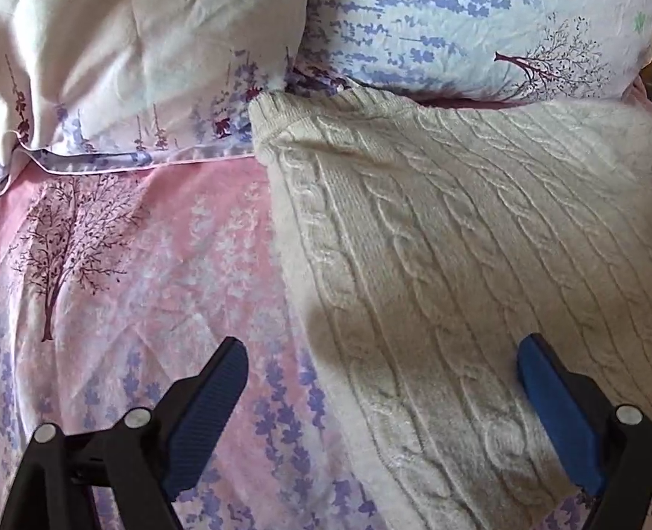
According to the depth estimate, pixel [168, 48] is 160 mm from the camera.
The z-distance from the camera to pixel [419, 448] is 101 mm.
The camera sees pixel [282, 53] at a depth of 199 mm.
